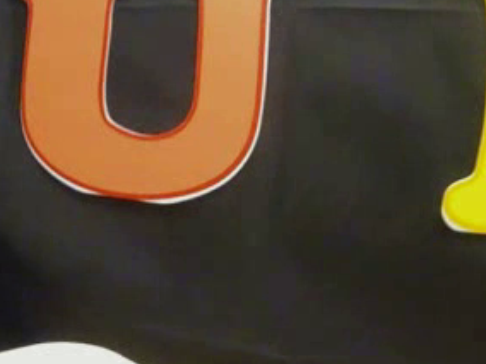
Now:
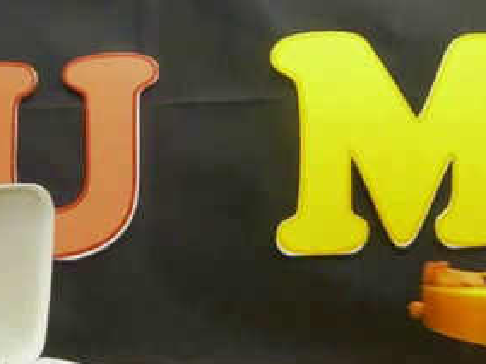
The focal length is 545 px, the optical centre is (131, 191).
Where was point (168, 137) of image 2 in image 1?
[306, 51]
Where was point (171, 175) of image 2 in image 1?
[307, 102]
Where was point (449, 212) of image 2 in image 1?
out of view
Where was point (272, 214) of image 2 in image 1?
[440, 170]
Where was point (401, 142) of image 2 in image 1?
out of view
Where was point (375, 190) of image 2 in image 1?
out of view
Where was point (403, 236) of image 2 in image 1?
out of view
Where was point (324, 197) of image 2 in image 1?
out of view
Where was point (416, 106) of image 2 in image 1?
out of view
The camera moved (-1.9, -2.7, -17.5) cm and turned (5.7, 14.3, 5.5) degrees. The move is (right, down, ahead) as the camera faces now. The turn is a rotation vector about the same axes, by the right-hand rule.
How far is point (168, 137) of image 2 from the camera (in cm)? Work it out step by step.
In image 1: (306, 51)
Lens distortion: too large to triangulate
Depth by eye ≈ 65.7 cm
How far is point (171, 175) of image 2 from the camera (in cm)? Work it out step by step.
In image 1: (307, 102)
Lens distortion: too large to triangulate
Depth by eye ≈ 65.8 cm
